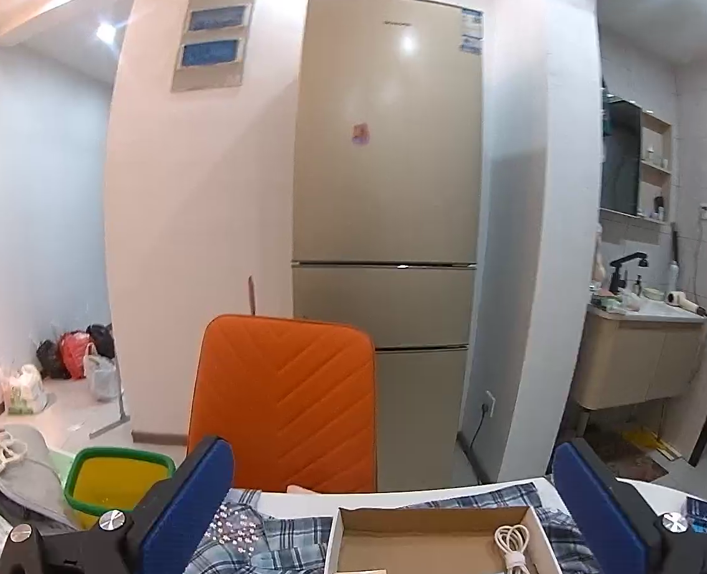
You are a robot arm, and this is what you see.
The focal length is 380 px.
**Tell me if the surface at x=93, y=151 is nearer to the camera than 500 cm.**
yes

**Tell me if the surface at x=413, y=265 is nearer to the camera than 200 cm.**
yes

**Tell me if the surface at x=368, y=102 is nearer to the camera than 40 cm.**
no

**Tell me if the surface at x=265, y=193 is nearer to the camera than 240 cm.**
yes

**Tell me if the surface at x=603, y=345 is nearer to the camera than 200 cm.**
yes

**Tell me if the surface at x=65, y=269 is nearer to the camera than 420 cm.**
yes

